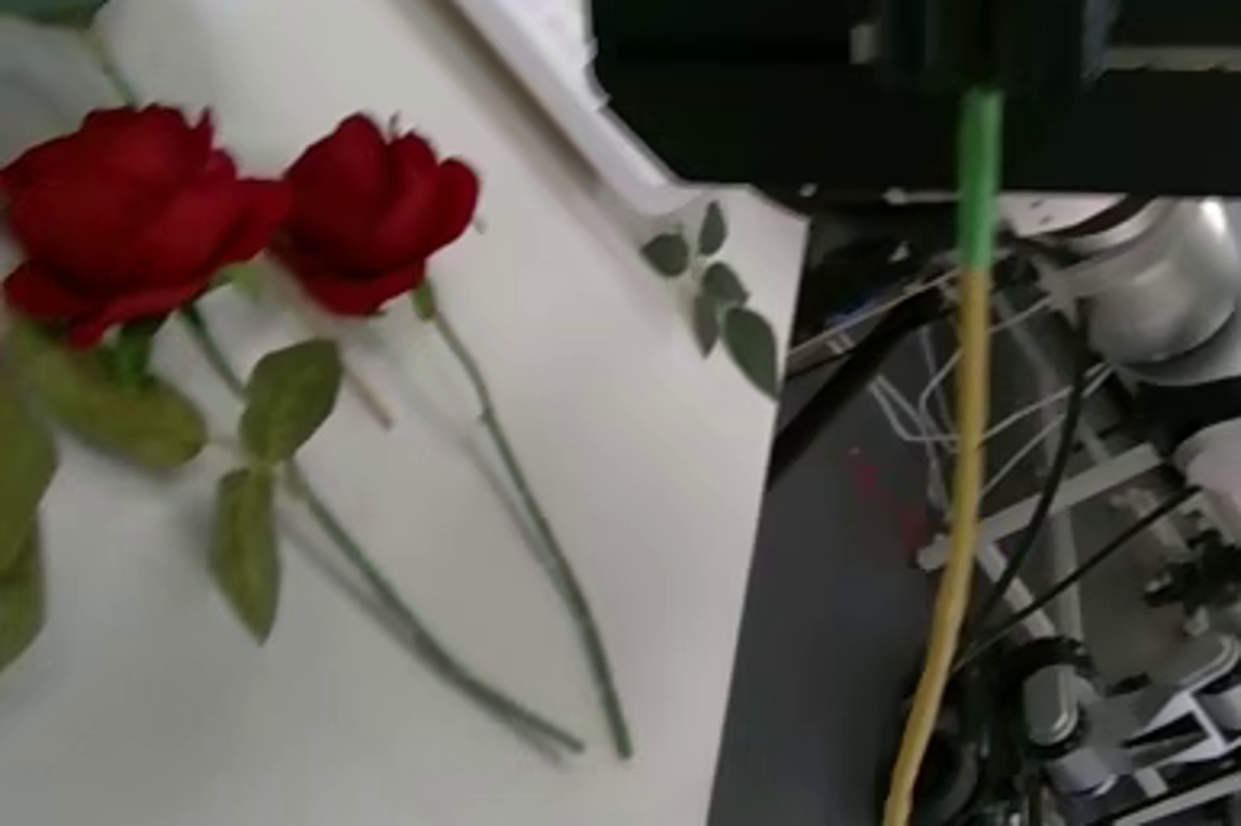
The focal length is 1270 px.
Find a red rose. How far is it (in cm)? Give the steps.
Pixel: (114, 216)
Opposite edges: (79, 128), (180, 303)
Size in the image = sqrt((180 - 79)^2 + (303 - 128)^2) = 202 px
Actual size ≈ 6.4 cm
Distance = focal length * actual size / size in the image = 1270 * 6.4 / 202 = 40.2 cm
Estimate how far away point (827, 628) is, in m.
2.495
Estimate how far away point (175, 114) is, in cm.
41.5
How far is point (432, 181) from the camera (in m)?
0.525
